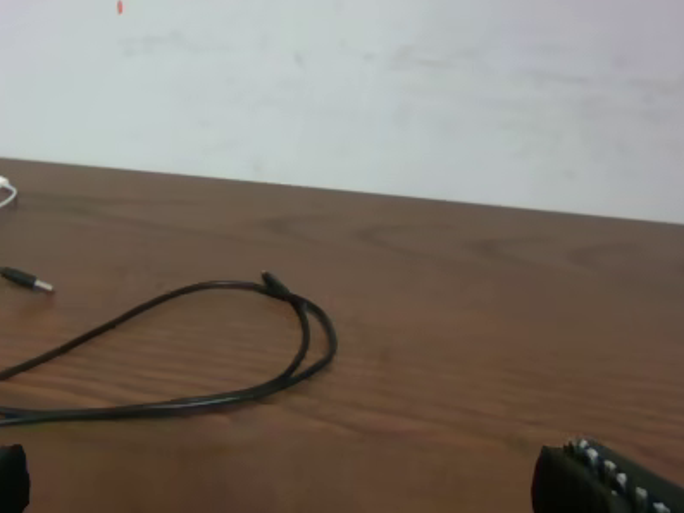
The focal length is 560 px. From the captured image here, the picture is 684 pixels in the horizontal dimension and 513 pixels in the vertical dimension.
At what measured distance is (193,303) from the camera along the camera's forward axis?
40.6 centimetres

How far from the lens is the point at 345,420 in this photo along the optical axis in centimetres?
32.7

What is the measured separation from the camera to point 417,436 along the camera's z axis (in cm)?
32.5

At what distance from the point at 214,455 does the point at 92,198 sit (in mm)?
340

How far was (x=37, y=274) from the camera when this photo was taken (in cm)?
40.8

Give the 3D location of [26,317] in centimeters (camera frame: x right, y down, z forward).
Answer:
(-21.8, 4.2, 36.5)

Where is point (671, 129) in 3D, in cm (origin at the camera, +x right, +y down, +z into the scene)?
(33.1, -12.8, 60.4)

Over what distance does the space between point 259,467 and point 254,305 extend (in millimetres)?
148

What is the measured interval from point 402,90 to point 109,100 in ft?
0.990

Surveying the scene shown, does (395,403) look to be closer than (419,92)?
Yes

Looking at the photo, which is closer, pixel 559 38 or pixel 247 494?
pixel 247 494

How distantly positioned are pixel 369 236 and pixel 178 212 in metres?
0.184

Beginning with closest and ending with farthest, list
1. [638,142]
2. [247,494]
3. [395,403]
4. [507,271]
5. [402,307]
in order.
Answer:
[247,494] → [395,403] → [402,307] → [507,271] → [638,142]

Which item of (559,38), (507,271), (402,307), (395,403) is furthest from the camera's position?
(559,38)

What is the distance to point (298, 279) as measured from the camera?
17.86 inches

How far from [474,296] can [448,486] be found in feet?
0.645

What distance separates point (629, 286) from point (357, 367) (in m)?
0.285

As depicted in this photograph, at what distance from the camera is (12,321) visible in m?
0.359

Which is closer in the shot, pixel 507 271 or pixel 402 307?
pixel 402 307

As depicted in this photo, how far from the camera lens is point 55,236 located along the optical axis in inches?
18.11

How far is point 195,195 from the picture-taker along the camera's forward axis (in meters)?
0.567

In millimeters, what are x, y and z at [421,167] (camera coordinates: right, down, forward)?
(82, -94, 613)

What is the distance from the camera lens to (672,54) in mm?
570
